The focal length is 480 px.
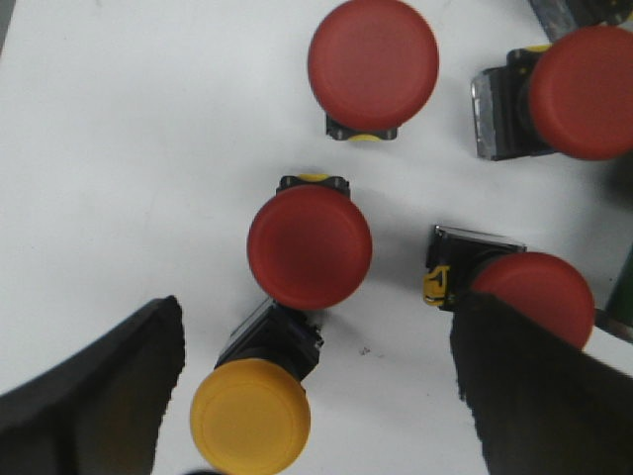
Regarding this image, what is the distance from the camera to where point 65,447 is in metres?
0.07

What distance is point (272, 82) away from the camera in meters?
0.21

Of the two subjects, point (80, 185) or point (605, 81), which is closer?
point (605, 81)

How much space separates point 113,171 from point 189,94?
0.05m

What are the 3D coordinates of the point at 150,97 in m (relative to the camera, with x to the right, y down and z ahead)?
(-0.074, -0.053, 0.218)

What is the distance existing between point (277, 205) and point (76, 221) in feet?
0.41

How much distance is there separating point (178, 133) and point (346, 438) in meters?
0.16

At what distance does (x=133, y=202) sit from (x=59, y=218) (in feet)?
0.11

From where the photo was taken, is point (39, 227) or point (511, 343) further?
point (39, 227)

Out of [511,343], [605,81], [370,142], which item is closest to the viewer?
[511,343]

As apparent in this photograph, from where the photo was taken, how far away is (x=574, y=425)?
7.1cm

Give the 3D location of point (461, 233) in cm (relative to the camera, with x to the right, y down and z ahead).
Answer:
(6.2, 0.8, 20.8)

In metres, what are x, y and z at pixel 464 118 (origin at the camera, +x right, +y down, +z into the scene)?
(0.065, -0.043, 0.215)

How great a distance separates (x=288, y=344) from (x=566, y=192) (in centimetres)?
13.9

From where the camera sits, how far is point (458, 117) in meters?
0.21

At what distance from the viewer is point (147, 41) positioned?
0.706 ft

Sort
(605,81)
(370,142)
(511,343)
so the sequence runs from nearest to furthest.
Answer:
(511,343) < (605,81) < (370,142)

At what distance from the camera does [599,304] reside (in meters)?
0.22

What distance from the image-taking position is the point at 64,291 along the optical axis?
22.9cm

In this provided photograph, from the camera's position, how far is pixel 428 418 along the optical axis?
230 mm

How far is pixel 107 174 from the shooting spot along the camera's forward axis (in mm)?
222

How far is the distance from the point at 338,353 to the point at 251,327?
2.06 inches

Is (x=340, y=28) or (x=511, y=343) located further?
(x=340, y=28)
